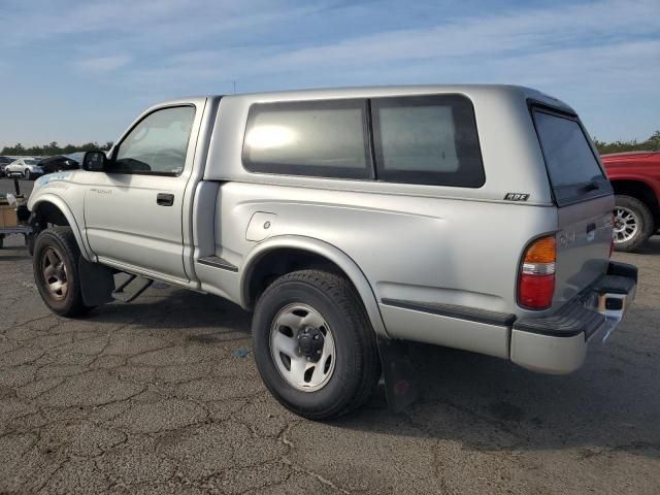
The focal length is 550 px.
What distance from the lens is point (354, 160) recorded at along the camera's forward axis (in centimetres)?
297

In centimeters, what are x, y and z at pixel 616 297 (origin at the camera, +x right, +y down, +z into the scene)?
(157, 27, 303)

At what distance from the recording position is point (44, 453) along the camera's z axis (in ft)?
8.92

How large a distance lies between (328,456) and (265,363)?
694 mm

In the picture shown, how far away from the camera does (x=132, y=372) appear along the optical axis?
3.71 metres

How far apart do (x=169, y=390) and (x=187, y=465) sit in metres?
0.90

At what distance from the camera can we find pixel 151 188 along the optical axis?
385 centimetres

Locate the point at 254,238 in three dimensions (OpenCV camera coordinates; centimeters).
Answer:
(-45, -5, 325)

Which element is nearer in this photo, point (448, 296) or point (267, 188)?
point (448, 296)

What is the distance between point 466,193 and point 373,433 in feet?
4.46

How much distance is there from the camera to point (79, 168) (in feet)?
15.7

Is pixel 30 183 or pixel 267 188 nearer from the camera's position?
pixel 267 188

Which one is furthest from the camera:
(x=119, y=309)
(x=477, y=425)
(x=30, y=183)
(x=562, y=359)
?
(x=30, y=183)

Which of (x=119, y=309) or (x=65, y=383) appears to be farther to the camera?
(x=119, y=309)

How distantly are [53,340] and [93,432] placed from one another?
1683 mm

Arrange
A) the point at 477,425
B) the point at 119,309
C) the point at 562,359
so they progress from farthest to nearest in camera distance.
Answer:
1. the point at 119,309
2. the point at 477,425
3. the point at 562,359

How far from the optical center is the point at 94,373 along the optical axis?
368 centimetres

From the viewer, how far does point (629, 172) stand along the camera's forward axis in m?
7.29

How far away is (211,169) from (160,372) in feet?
4.61

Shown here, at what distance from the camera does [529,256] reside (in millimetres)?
2369

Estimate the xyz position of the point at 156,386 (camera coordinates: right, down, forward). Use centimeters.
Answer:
(-110, 88, 350)

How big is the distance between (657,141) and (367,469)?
21.8 m

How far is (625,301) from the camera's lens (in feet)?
10.1
